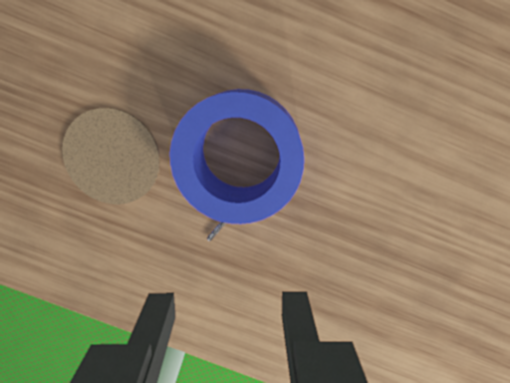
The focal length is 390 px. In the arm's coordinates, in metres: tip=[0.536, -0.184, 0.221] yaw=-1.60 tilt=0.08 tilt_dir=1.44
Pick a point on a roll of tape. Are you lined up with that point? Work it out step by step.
Roll of tape: pixel (220, 192)
Spot straight below the gripper: (254, 183)
Gap right in the image ≈ -0.030 m
Gap up in the image ≈ -0.001 m
Image right, in the arm's axes = (cos(yaw), sin(yaw)) = (cos(-1.60), sin(-1.60)) = (-0.029, -1.000)
Image up, in the arm's axes = (-sin(yaw), cos(yaw)) = (1.000, -0.029)
Move = gap right × image right + gap up × image up = -0.030 × (-0.029, -1.000) + (-0.001) × (1.000, -0.029) = (0.000, 0.030) m
Target = tip + move = (0.536, -0.184) + (0.000, 0.030) = (0.536, -0.154) m
Length of the move = √(0.000² + 0.030²) = 0.030 m
Lined up (within 0.02 m)? 0.030 ≥ 0.02, so no
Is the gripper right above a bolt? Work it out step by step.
Bolt: pixel (215, 230)
Spot straight below the gripper: (254, 183)
Gap right in the image ≈ -0.040 m
Gap up in the image ≈ -0.050 m
Image right, in the arm's axes = (cos(yaw), sin(yaw)) = (cos(-1.60), sin(-1.60)) = (-0.029, -1.000)
Image up, in the arm's axes = (-sin(yaw), cos(yaw)) = (1.000, -0.029)
Move = gap right × image right + gap up × image up = -0.040 × (-0.029, -1.000) + (-0.050) × (1.000, -0.029) = (-0.049, 0.041) m
Target = tip + move = (0.536, -0.184) + (-0.049, 0.041) = (0.487, -0.143) m
Length of the move = √((-0.049)² + 0.041²) = 0.064 m
Lined up (within 0.02 m)? 0.064 ≥ 0.02, so no
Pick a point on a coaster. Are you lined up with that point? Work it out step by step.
Coaster: pixel (111, 156)
Spot straight below the gripper: (254, 183)
Gap right in the image ≈ -0.143 m
Gap up in the image ≈ 0.027 m
Image right, in the arm's axes = (cos(yaw), sin(yaw)) = (cos(-1.60), sin(-1.60)) = (-0.029, -1.000)
Image up, in the arm's axes = (-sin(yaw), cos(yaw)) = (1.000, -0.029)
Move = gap right × image right + gap up × image up = -0.143 × (-0.029, -1.000) + 0.027 × (1.000, -0.029) = (0.031, 0.142) m
Target = tip + move = (0.536, -0.184) + (0.031, 0.142) = (0.567, -0.042) m
Length of the move = √(0.031² + 0.142²) = 0.145 m
Lined up (within 0.02 m)? 0.145 ≥ 0.02, so no
